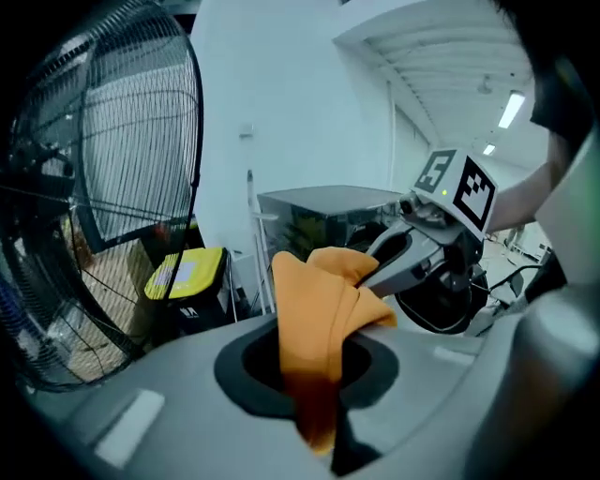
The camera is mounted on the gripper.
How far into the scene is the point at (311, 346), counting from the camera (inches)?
3.1
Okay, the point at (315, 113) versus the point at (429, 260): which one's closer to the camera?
point at (429, 260)
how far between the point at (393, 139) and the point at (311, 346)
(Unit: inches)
94.9
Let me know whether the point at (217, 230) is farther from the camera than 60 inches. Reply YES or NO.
NO
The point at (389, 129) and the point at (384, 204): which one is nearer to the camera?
point at (384, 204)
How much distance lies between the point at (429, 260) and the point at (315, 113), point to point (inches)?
49.0
